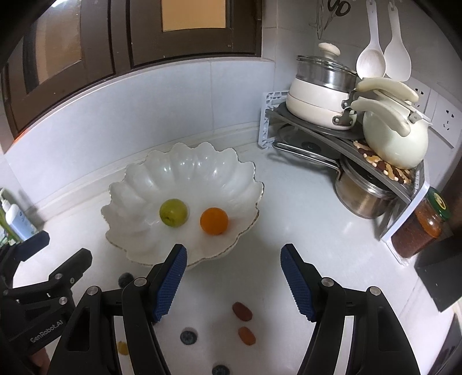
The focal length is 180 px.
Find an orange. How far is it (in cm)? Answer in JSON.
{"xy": [214, 219], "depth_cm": 27.4}
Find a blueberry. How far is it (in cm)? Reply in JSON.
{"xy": [126, 277], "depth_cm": 21.5}
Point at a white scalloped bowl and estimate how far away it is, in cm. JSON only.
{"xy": [201, 176], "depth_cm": 37.7}
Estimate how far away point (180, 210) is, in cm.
27.8
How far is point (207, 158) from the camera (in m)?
0.375
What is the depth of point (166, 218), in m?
0.277
